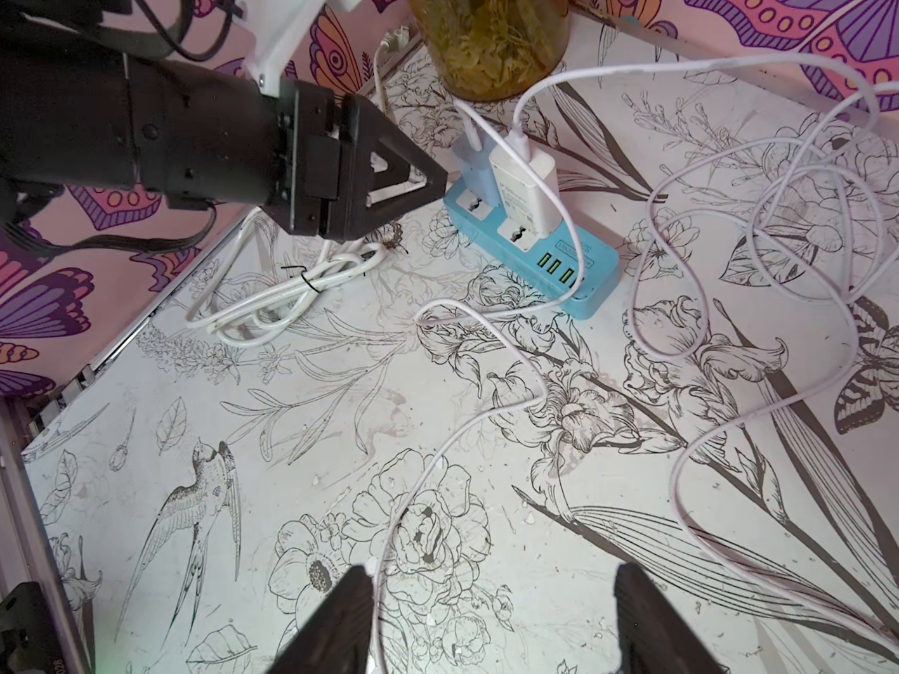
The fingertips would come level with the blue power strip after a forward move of 258 millimeters.
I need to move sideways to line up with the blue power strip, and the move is 36 millimeters to the right.
